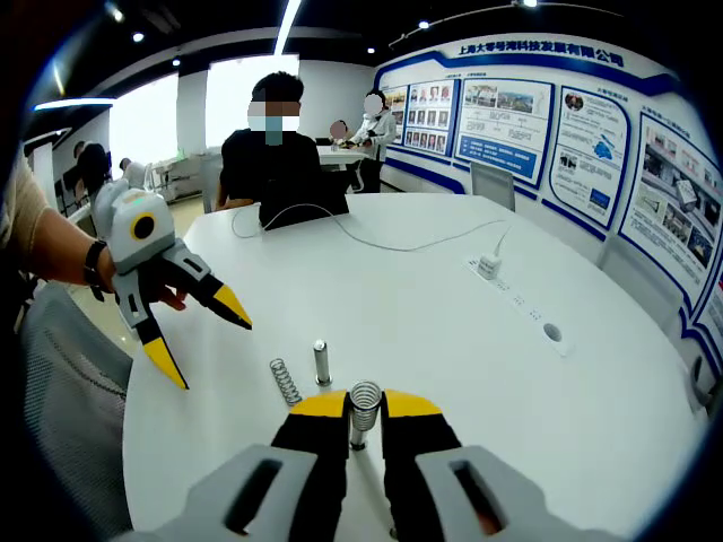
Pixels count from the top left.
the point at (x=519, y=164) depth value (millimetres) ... 1698
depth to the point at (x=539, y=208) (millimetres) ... 1641
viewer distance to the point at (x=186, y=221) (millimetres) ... 2555
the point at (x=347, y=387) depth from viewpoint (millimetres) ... 218
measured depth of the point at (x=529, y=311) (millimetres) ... 331
